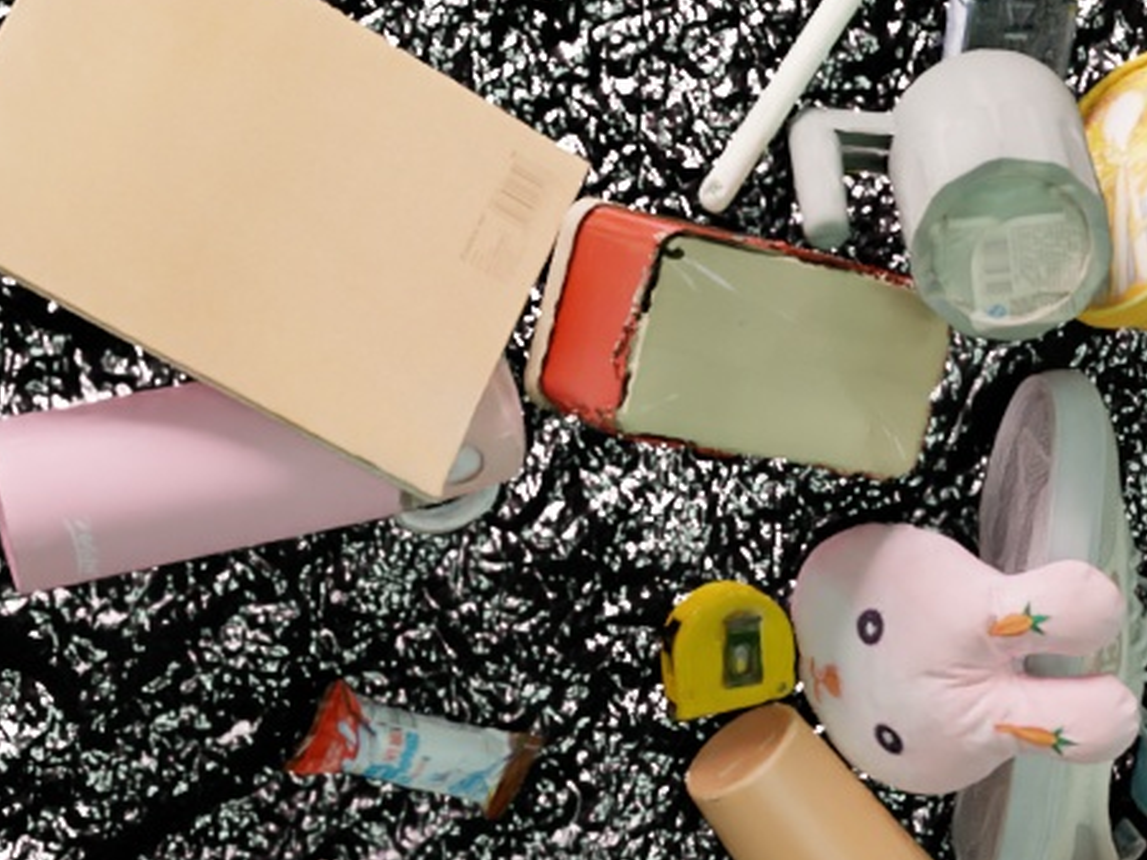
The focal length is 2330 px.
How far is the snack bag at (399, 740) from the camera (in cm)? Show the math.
Edges: (313, 723), (522, 783)
True size ~ 9.1 cm
Size in the image = sqrt((522 - 313)**2 + (783 - 723)**2) = 217 px
Depth = focal length * true size / size in the image = 2330 * 9.1 / 217 = 97.7 cm
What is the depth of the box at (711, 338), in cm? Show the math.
Edges: (542, 295), (937, 389)
True size ~ 16.1 cm
Size in the image = sqrt((937 - 542)**2 + (389 - 295)**2) = 406 px
Depth = focal length * true size / size in the image = 2330 * 16.1 / 406 = 92.4 cm
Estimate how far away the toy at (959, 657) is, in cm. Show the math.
Edges: (792, 624), (1127, 624)
True size ~ 14.2 cm
Size in the image = 1127 - 792 = 335 px
Depth = focal length * true size / size in the image = 2330 * 14.2 / 335 = 98.8 cm
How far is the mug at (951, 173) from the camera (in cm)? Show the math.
Edges: (797, 201), (1104, 201)
True size ~ 12.2 cm
Size in the image = 1104 - 797 = 307 px
Depth = focal length * true size / size in the image = 2330 * 12.2 / 307 = 92.6 cm
